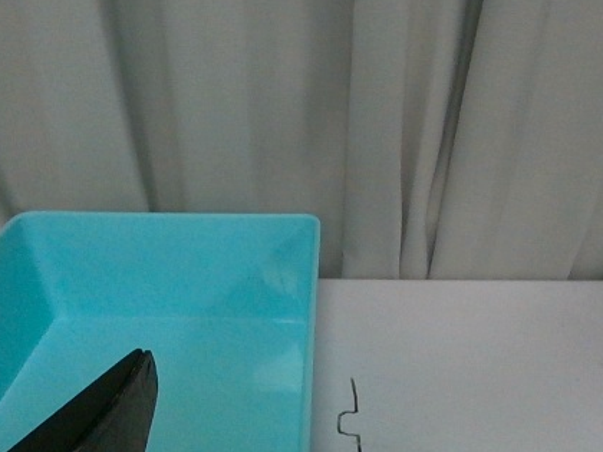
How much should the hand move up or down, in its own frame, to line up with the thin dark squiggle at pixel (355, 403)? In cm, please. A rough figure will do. Down 25 centimeters
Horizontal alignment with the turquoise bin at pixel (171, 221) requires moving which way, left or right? Left
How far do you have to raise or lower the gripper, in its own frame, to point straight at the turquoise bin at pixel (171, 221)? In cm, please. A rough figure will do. Down 15 centimeters
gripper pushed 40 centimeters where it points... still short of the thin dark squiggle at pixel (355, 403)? Nope
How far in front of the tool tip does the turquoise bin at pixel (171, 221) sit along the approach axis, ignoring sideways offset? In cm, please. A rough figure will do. 32 centimeters
